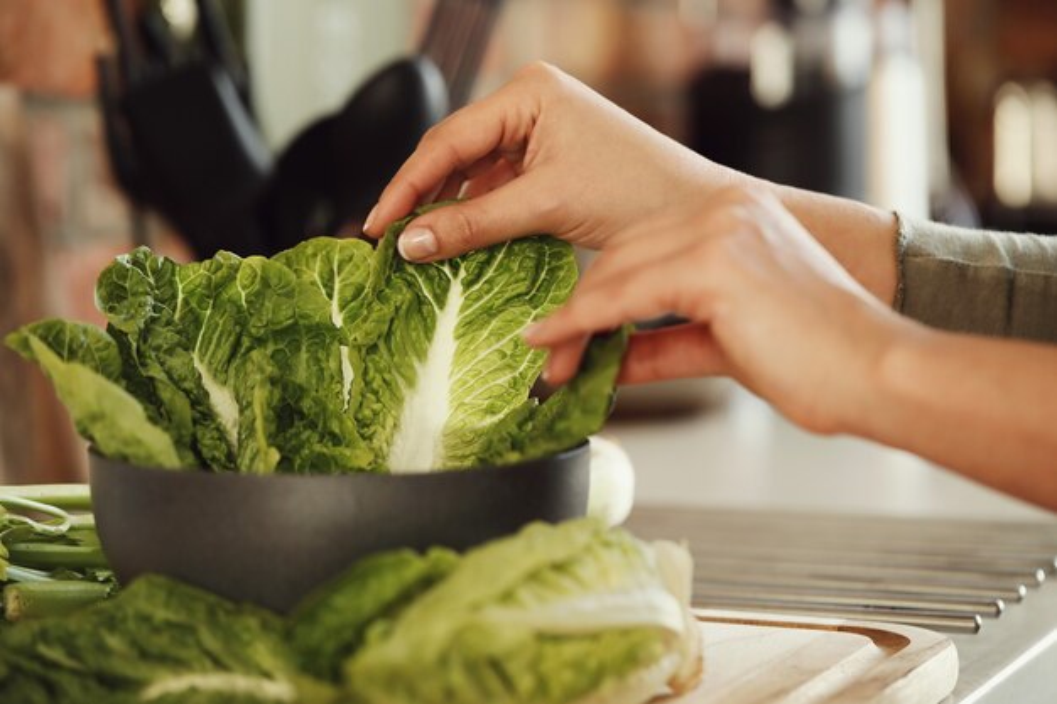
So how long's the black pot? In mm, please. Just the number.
193

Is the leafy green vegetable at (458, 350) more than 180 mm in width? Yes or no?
no

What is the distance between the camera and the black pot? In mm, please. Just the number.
922

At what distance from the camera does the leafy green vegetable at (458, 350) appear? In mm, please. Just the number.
1034

